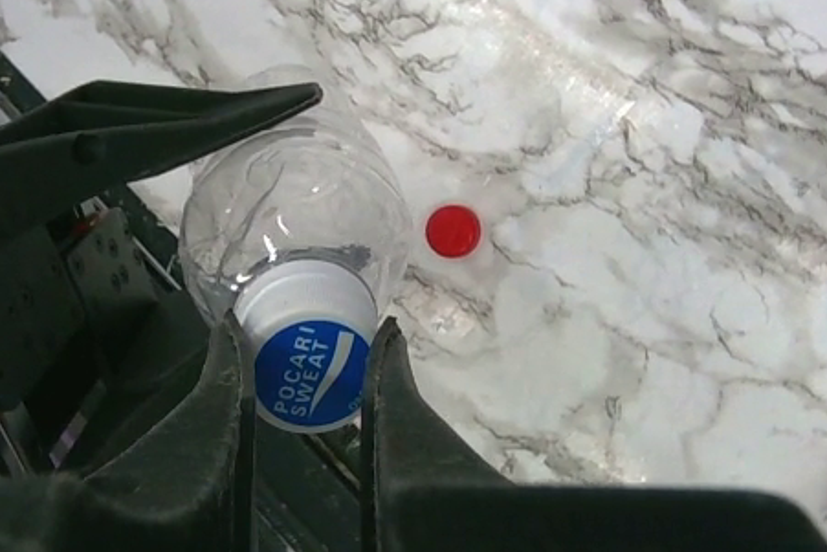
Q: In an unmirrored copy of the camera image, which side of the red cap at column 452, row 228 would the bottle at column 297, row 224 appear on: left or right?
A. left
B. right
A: A. left
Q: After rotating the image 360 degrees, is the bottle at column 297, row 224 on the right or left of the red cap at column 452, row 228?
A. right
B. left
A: B. left
